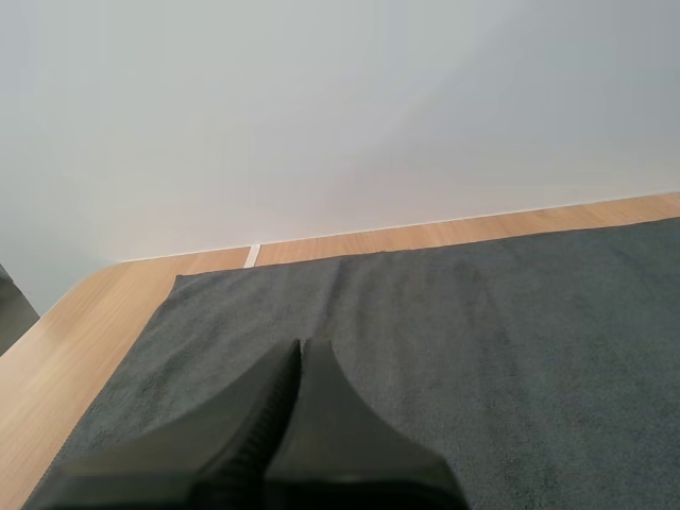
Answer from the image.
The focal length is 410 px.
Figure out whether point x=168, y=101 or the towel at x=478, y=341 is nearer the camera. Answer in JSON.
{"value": "towel at x=478, y=341"}
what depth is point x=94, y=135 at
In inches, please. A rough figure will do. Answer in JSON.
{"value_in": 17}
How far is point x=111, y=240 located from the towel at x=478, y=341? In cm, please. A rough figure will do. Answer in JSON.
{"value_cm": 45}
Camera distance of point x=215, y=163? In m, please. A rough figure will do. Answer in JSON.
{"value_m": 0.45}
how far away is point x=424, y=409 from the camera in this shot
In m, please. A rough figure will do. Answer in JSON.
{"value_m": 0.26}
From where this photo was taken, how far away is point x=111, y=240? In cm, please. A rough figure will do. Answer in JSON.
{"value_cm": 51}
